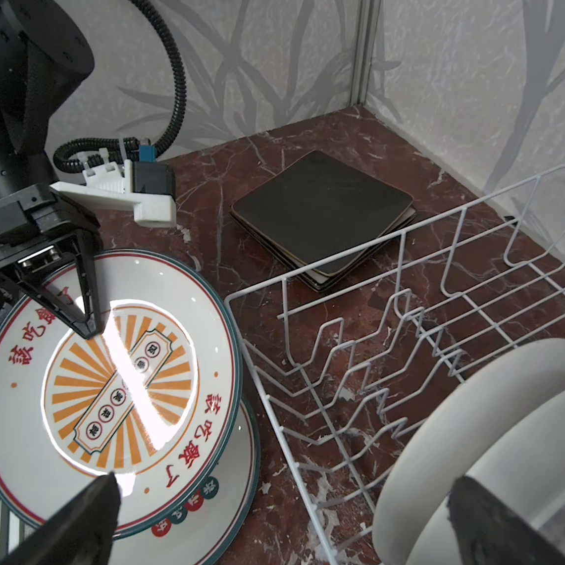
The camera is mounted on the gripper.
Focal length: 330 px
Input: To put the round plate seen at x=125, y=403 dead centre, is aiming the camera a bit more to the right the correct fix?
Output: no
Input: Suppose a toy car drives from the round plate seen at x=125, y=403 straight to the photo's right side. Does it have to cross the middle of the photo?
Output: yes
